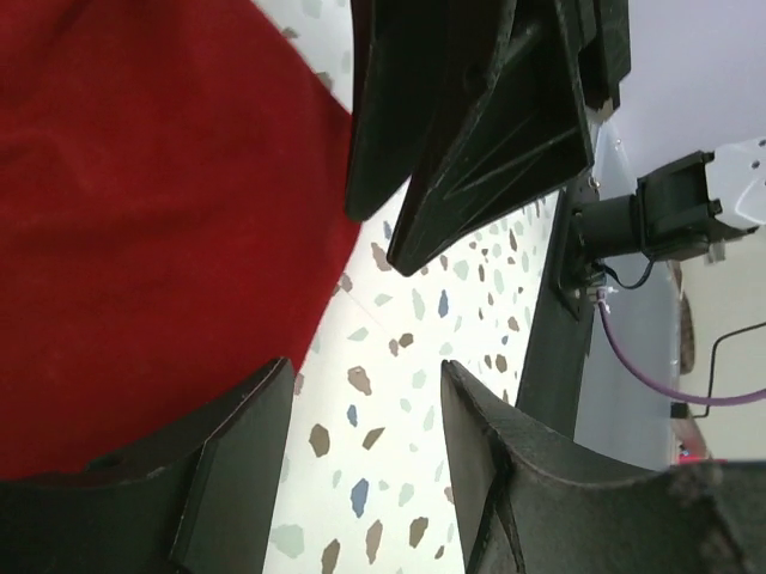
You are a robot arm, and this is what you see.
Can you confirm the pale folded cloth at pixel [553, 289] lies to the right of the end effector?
I can't find the pale folded cloth in this picture.
Does the photo show a red cloth?
yes
